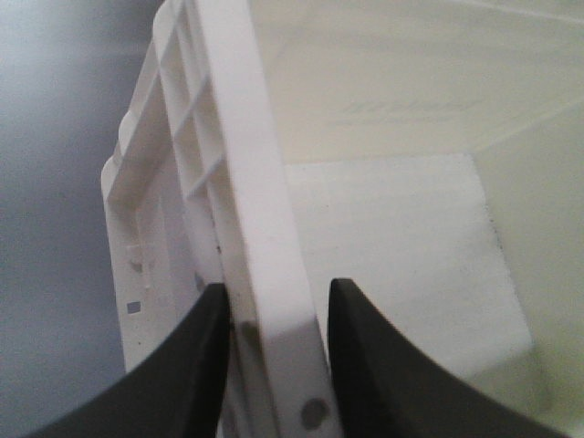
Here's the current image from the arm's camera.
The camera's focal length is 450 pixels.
**Please report the distance between the lens and the spot at pixel 554,318.**
Approximately 42.5 centimeters.

**What's the camera depth reading for the bin at 244,156?**
Approximately 10.6 centimeters.

**I want to know how far the spot at pixel 206,412 is from the spot at pixel 467,16.**
Approximately 23.0 centimeters.

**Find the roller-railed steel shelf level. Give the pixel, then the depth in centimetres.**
I don't see the roller-railed steel shelf level anywhere in the frame.

